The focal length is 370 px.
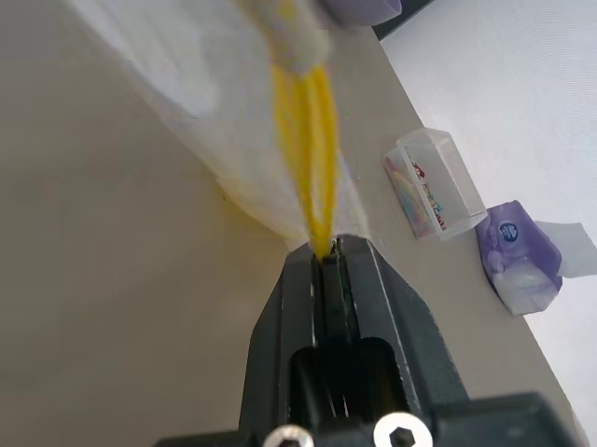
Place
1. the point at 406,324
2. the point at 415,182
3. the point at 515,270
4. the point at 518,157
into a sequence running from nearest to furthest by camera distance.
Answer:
1. the point at 406,324
2. the point at 415,182
3. the point at 515,270
4. the point at 518,157

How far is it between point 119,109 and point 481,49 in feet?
2.427

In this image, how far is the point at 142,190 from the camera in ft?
0.454

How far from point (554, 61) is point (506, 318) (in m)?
0.461

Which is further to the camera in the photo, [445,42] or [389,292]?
[445,42]

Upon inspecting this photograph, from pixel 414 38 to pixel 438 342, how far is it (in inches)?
32.26

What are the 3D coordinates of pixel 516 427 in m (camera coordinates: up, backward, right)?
(-0.026, -0.046, 0.028)

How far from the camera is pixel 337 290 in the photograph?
0.070 meters

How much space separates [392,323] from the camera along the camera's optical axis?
0.203ft

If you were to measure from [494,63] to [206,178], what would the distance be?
28.00 inches

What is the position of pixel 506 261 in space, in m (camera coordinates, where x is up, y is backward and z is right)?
(-0.049, -0.469, 0.269)

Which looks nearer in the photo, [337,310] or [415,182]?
[337,310]

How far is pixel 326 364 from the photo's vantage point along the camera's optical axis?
63 mm

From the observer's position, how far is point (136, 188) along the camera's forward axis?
13.7 centimetres

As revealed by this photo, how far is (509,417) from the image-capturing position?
4.6 cm

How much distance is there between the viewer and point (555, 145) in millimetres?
645

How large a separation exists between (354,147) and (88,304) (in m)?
0.261

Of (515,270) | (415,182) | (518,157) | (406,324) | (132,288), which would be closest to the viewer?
(406,324)

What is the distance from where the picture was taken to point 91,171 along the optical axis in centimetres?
12.6

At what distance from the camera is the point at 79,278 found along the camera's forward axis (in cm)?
11.0

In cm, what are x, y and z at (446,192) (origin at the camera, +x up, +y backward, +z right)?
(3.4, -41.1, 16.8)

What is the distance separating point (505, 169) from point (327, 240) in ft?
2.410
